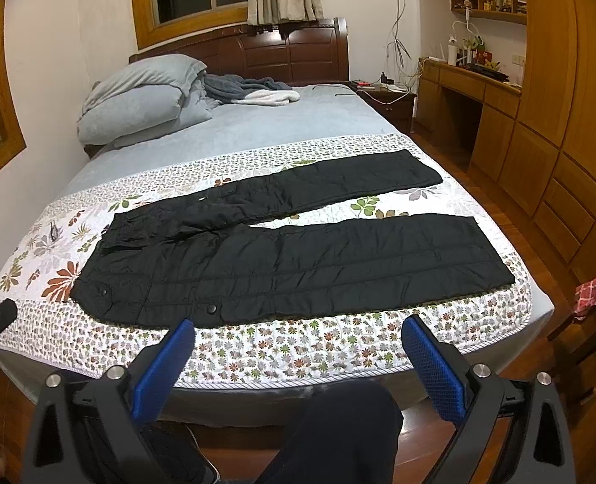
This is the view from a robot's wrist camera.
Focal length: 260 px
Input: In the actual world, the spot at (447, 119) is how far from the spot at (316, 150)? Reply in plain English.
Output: It comes to 179.9 centimeters.
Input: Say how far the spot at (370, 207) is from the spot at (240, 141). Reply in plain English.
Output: I'd say 66.6 centimeters.
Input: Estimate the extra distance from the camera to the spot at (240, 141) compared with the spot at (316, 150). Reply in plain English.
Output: Close to 15.9 centimeters.
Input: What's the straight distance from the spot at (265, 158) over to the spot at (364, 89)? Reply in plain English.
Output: I'd say 141.7 centimeters.
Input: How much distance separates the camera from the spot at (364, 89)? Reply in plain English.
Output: 171.0 centimeters.
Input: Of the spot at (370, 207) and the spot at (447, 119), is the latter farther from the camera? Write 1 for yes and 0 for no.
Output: 1
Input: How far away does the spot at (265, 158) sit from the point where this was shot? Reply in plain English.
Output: Close to 82.8 centimeters.
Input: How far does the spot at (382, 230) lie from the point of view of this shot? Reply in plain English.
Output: Around 48.0 centimeters.
